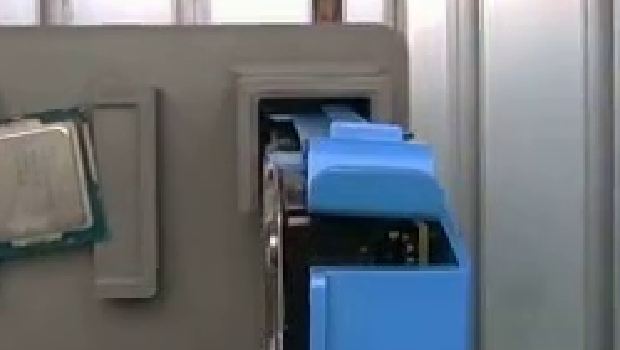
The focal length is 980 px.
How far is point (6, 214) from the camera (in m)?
0.268
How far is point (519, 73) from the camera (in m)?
0.290
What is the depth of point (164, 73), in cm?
28.0
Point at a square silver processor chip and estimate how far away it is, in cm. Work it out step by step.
Location: (28, 167)
Endpoints: (19, 119), (34, 242)
Size in the image = √((34 - 19)² + (242 - 119)²) = 124 px
Real size ≈ 3.4 cm
Distance from the camera = focal length × real size / size in the image = 980 × 3.4 / 124 = 26.9 cm
